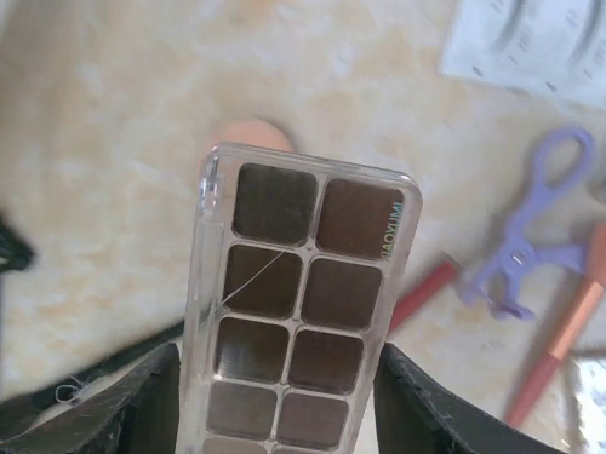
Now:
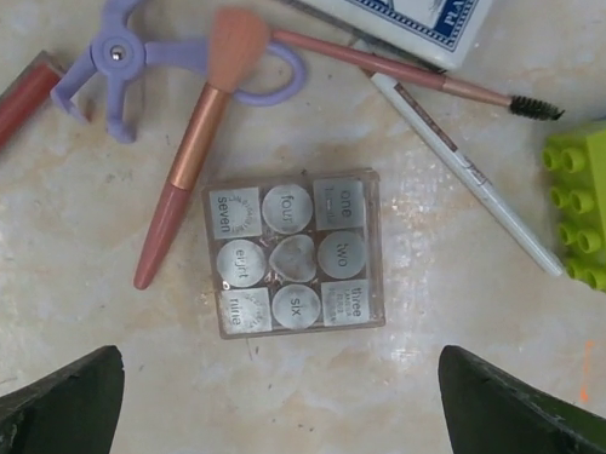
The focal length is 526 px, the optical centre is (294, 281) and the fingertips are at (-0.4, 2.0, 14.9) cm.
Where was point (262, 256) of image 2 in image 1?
out of view
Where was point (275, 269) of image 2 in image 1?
out of view
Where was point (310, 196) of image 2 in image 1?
out of view
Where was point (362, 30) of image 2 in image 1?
out of view
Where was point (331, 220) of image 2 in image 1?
out of view
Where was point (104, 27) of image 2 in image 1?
[509, 240]
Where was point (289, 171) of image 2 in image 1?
out of view
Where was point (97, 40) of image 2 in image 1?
[503, 249]
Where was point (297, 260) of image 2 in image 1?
out of view
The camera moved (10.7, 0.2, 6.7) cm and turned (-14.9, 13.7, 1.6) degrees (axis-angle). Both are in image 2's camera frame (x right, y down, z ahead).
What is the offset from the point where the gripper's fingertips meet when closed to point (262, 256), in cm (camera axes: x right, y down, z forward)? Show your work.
Match in image 1: out of view, so can't triangulate
Depth ≈ 21.3 cm
Right of the camera = (x - centre x) · depth / focal length = (262 - 294) · 21.3 / 526 = -1.3 cm
Down from the camera = (y - centre y) · depth / focal length = (256 - 281) · 21.3 / 526 = -1.0 cm
From the fingertips = (right, down, depth) - fingertips = (-1.3, -1.0, 21.3) - (-0.4, 2.0, 14.9) = (-0.9, -3.0, 6.4) cm
Would closing now pinch that exact spot? no
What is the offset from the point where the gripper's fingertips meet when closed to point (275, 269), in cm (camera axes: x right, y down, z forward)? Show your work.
Match in image 1: out of view, so can't triangulate
Depth ≈ 21.4 cm
Right of the camera = (x - centre x) · depth / focal length = (275 - 294) · 21.4 / 526 = -0.8 cm
Down from the camera = (y - centre y) · depth / focal length = (269 - 281) · 21.4 / 526 = -0.5 cm
From the fingertips = (right, down, depth) - fingertips = (-0.8, -0.5, 21.4) - (-0.4, 2.0, 14.9) = (-0.4, -2.5, 6.5) cm
Would closing now pinch that exact spot? no
